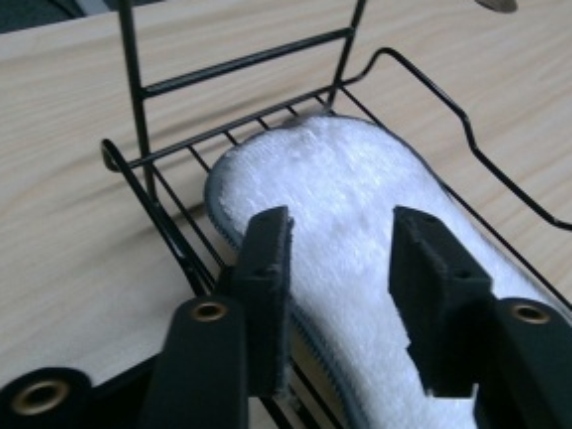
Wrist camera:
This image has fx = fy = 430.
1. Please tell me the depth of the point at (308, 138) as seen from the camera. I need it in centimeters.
16.9 cm
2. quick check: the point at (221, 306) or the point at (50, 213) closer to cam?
the point at (221, 306)
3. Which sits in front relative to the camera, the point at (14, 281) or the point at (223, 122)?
the point at (14, 281)
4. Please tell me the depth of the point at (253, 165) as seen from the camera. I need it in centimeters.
16.2 cm
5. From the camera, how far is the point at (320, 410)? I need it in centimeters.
16.3 cm
